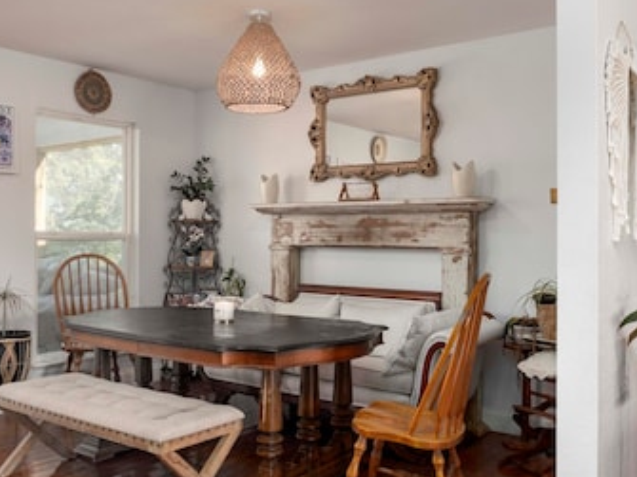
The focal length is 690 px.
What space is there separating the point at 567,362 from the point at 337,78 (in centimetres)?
326

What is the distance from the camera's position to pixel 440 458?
2533 mm

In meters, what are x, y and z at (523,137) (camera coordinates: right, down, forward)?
(1.23, -0.60, 4.18)

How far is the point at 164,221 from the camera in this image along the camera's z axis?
5552mm

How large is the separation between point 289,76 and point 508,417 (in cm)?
240

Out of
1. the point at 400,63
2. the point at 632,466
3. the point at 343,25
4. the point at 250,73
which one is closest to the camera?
the point at 632,466

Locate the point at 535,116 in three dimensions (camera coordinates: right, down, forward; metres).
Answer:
(1.28, -0.72, 4.14)

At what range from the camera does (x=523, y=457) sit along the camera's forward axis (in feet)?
11.6

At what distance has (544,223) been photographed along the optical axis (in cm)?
409

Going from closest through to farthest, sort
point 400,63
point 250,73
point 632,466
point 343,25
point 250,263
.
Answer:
point 632,466, point 250,73, point 343,25, point 400,63, point 250,263

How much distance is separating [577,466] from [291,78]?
2.00 meters

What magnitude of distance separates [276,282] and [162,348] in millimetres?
2188

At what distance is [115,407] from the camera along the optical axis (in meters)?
2.83

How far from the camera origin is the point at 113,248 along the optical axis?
5247mm

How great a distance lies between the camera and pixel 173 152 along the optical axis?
5643mm

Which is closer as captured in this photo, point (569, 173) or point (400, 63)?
point (569, 173)

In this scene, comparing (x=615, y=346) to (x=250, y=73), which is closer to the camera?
(x=615, y=346)

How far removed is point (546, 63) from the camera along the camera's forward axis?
4.09m

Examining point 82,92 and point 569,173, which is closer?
point 569,173

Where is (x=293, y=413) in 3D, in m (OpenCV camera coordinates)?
(-0.16, 1.09, 4.35)

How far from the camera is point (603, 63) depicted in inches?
84.6

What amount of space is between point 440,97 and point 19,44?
8.88 ft

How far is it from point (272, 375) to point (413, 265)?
6.01 ft
